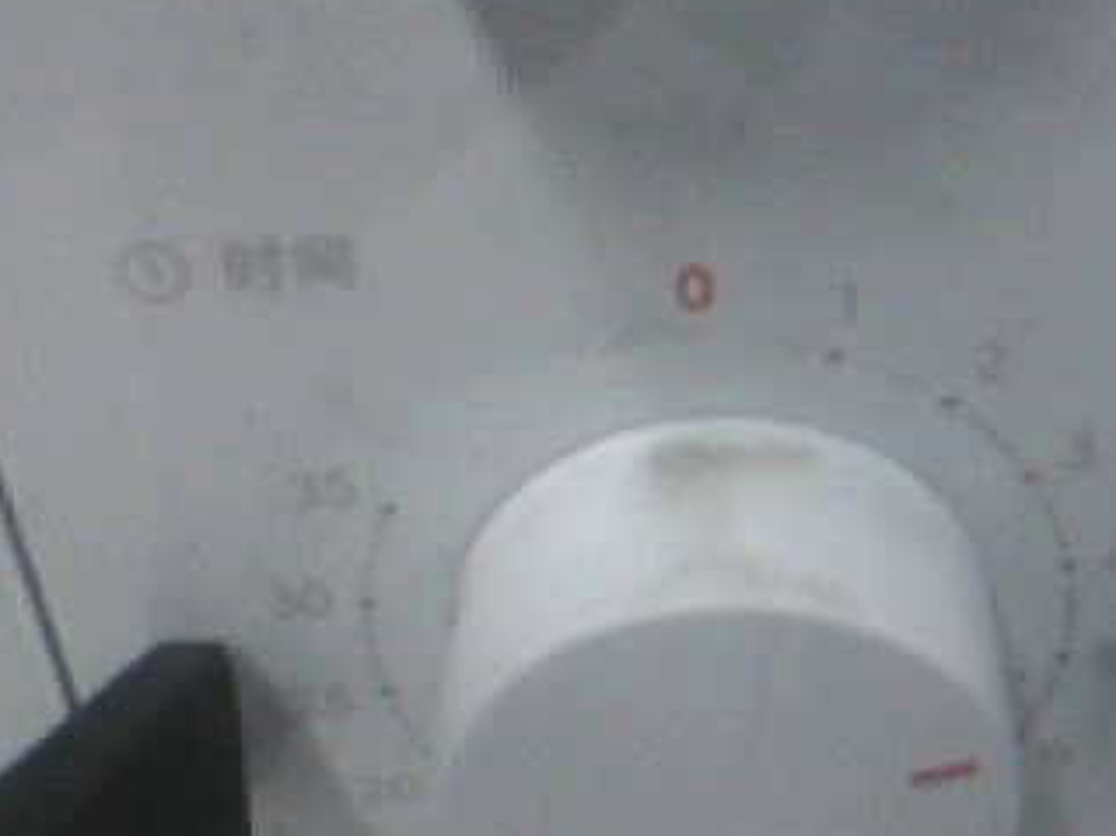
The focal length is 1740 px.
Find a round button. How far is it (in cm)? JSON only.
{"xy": [732, 746], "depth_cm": 10.4}
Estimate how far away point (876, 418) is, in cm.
11.1
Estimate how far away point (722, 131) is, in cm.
10.0
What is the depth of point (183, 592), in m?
0.119
